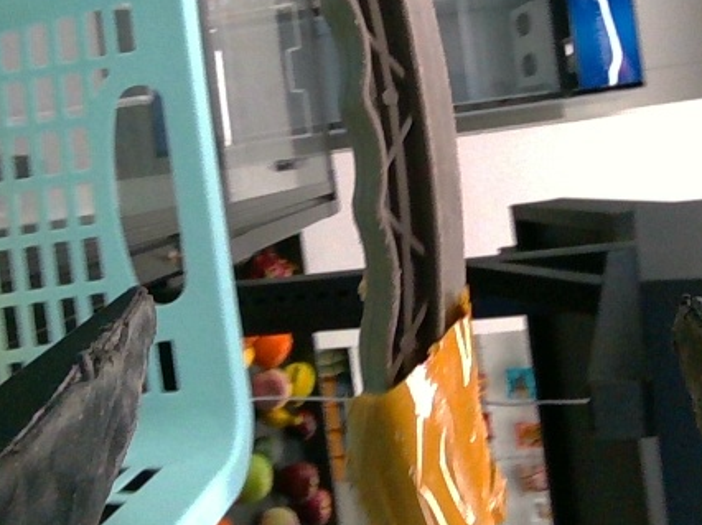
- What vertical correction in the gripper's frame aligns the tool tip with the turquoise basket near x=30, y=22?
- Down: 0.028 m
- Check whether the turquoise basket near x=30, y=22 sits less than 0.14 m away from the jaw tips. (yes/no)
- No
